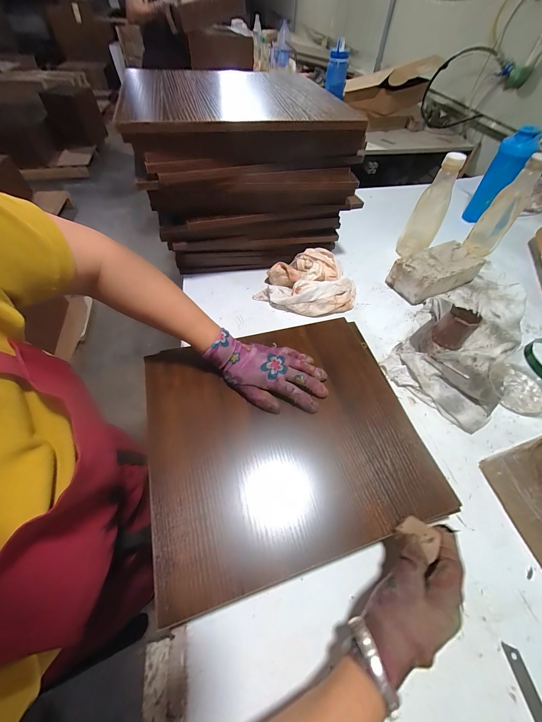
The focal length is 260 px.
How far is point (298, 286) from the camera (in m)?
0.562
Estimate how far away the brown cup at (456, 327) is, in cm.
52.6
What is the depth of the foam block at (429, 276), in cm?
63.8
